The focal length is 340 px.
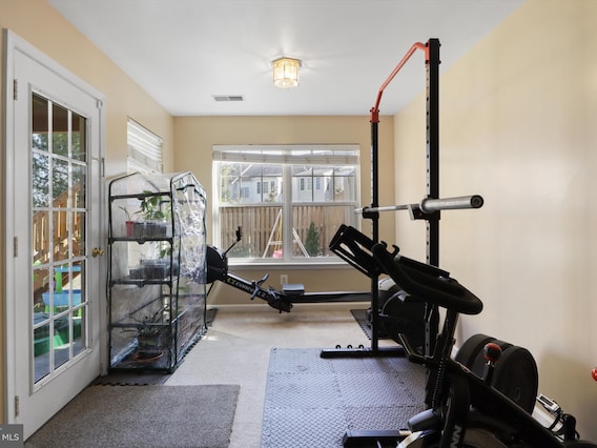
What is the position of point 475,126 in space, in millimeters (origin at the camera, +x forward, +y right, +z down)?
(2464, 1262, -694)

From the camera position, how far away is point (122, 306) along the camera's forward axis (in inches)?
100

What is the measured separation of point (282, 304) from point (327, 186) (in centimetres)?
158

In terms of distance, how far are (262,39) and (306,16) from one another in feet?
1.25

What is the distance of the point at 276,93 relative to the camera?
3319 mm

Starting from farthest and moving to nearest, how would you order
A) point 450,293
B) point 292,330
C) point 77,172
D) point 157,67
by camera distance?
point 292,330 > point 157,67 > point 77,172 > point 450,293

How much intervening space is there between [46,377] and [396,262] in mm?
2111

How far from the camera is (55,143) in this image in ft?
6.43

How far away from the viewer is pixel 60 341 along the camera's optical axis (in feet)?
6.65

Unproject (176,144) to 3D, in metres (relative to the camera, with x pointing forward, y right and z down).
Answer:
(4.08, -1.50, -0.97)

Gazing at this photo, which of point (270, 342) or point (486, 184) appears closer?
point (486, 184)

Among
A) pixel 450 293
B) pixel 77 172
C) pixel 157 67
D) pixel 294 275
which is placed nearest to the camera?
pixel 450 293

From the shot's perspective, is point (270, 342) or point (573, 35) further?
point (270, 342)

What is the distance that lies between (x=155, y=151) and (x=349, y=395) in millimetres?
2978

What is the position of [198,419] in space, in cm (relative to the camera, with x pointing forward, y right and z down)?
(193, -58, 112)

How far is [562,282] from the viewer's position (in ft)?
5.58

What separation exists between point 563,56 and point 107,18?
99.2 inches

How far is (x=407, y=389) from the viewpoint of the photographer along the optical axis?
2298mm

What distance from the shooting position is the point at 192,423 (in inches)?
74.3

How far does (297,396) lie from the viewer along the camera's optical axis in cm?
218

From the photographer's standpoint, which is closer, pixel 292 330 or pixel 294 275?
pixel 292 330

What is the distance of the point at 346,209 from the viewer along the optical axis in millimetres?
4301

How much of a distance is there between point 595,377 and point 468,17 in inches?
79.1
